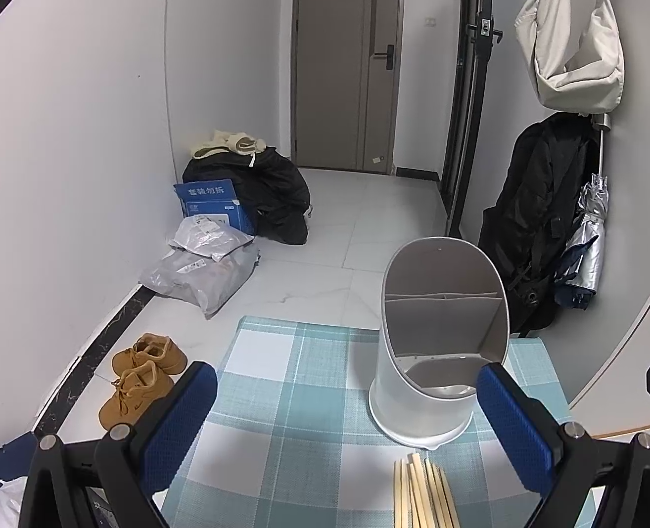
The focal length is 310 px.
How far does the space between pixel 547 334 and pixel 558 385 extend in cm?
27.2

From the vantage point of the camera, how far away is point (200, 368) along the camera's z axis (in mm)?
95

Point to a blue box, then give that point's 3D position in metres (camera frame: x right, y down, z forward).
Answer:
(212, 206), at (-0.486, -0.252, 1.246)

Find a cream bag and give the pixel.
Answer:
(553, 34)

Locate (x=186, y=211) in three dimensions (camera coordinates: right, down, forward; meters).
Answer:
(-0.622, -0.241, 1.260)

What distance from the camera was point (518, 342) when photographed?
0.370 m

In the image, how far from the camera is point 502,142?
0.861 metres

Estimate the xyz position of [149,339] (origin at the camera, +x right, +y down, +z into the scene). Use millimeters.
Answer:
(-539, 221, 801)

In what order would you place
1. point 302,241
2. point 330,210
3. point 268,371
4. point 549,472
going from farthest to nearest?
1. point 330,210
2. point 302,241
3. point 268,371
4. point 549,472

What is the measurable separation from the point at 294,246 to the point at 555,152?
119.7 centimetres

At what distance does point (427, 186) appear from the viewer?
223.0 centimetres

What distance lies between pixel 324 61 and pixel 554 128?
220.2 cm

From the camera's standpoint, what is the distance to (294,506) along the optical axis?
0.210 metres

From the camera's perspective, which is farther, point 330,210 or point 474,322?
point 330,210

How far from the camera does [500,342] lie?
223 millimetres

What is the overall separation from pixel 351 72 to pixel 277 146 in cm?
85.6

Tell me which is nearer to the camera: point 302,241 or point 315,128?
point 302,241

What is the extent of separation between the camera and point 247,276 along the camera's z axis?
1200 mm

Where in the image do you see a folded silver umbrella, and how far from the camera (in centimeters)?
[588, 241], 33.7 centimeters

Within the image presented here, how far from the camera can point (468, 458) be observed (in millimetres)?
240
